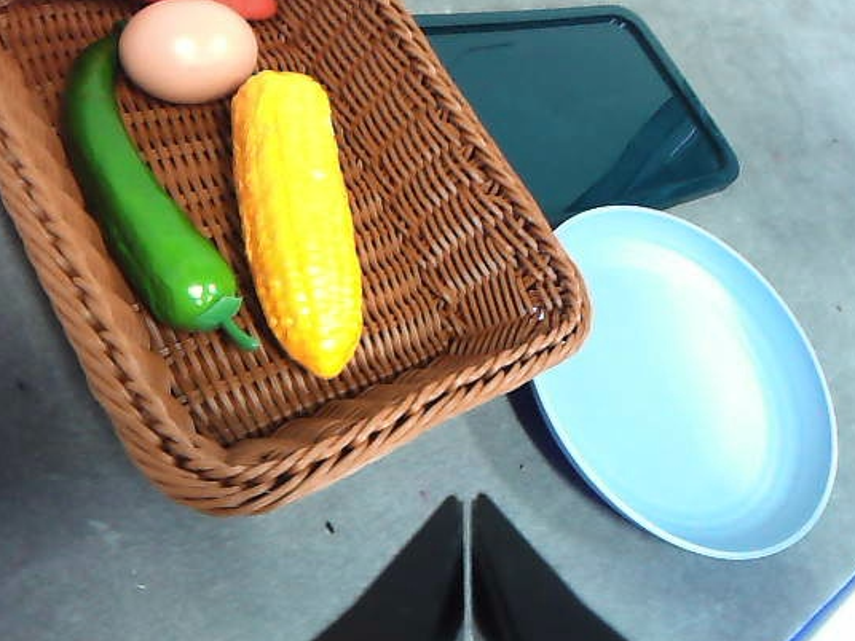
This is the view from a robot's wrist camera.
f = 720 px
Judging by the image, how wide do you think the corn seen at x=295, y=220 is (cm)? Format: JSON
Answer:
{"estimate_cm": 4.3}
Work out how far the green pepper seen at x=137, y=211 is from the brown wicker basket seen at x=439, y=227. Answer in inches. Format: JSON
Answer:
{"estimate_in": 5.2}
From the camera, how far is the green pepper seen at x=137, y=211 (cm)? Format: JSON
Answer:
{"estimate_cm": 27.2}
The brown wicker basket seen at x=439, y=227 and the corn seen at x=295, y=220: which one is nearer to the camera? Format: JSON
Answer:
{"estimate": "corn"}
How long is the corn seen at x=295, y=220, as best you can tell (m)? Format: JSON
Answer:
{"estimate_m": 0.134}
